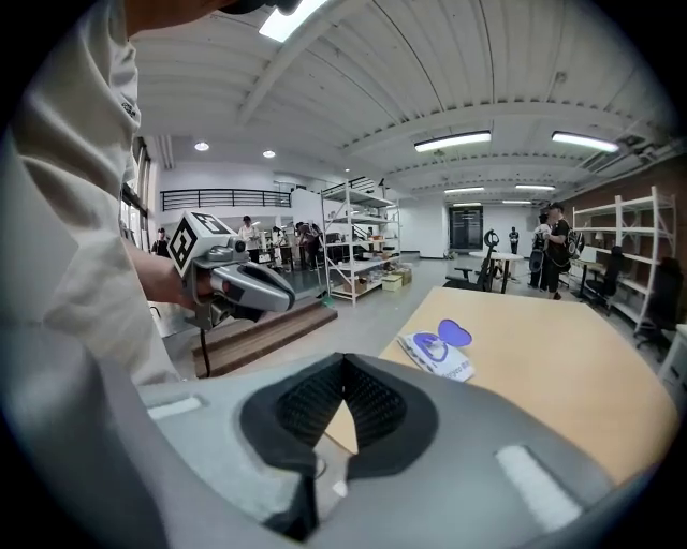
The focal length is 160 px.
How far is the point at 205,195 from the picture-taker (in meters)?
5.033

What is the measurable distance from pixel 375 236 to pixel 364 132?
6.475 ft

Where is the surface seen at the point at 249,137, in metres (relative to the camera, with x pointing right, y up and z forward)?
(-1.545, 2.205, 1.925)

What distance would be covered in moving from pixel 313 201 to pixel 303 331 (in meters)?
7.415

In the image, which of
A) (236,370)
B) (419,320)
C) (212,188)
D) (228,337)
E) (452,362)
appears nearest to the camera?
(452,362)

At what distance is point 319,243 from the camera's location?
4.451 metres

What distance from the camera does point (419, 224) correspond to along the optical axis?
19.597ft

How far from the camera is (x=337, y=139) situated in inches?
97.48

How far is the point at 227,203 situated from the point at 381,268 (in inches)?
281.56

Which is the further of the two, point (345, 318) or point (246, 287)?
point (345, 318)

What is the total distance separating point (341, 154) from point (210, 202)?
6.080 meters

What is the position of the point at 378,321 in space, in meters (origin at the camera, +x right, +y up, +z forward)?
(0.465, -0.664, 2.192)

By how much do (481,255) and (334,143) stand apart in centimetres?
346.8

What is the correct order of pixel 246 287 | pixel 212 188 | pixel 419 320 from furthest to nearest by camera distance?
pixel 212 188
pixel 419 320
pixel 246 287

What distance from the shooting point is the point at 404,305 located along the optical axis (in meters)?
2.626

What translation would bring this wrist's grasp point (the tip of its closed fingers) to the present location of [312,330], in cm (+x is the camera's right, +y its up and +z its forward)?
(-41.6, -69.5, 192.9)

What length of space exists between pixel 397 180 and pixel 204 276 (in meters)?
5.754

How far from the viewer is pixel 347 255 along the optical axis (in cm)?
557.8

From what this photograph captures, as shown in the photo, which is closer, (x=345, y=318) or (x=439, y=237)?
(x=345, y=318)

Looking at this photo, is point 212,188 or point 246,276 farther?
point 212,188

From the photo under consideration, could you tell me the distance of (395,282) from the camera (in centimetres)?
334.1

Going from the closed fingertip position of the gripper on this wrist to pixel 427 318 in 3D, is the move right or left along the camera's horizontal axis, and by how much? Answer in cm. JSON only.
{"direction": "right", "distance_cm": 35.4}

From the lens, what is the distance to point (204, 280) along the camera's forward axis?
0.550ft

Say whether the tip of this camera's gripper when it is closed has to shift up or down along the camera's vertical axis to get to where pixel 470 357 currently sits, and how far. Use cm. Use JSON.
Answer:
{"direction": "down", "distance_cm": 19.1}

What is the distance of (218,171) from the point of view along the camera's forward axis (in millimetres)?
5140

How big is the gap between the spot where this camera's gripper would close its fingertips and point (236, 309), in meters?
0.189

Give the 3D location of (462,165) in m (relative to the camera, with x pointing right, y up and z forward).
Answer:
(2.858, 2.653, 3.006)
